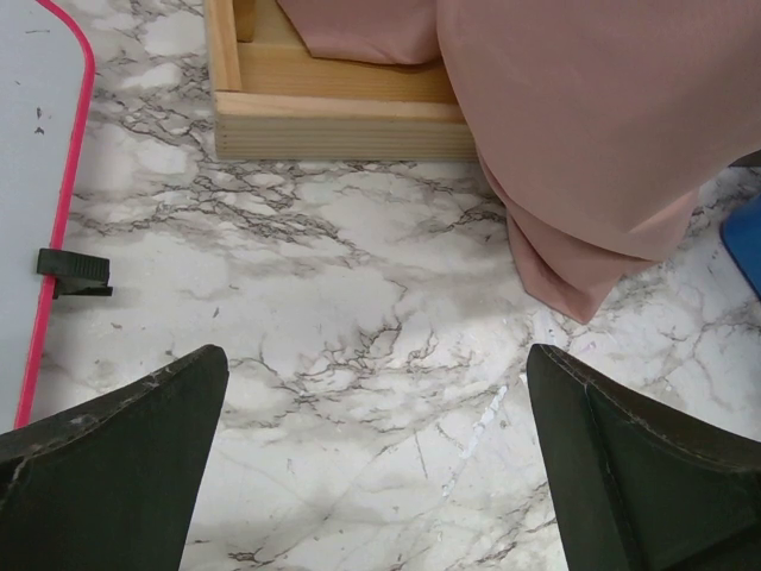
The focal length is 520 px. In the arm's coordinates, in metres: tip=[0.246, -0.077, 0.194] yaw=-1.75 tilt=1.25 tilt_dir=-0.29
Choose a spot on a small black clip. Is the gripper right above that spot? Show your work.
Small black clip: pixel (79, 270)
Going straight down, the gripper lands at: (292, 425)
Error right in the picture ≈ -0.118 m
Error up in the picture ≈ 0.067 m
Picture right, in the arm's axes = (cos(yaw), sin(yaw)) = (cos(-1.75), sin(-1.75)) = (-0.178, -0.984)
Picture up, in the arm's axes = (-sin(yaw), cos(yaw)) = (0.984, -0.178)
Move = error right × picture right + error up × picture up = -0.118 × (-0.178, -0.984) + 0.067 × (0.984, -0.178) = (0.087, 0.104) m
Goal = tip + move = (0.246, -0.077) + (0.087, 0.104) = (0.333, 0.027) m
Length of the move = √(0.087² + 0.104²) = 0.136 m
Lined up (within 0.02 m)? 0.136 ≥ 0.02, so no
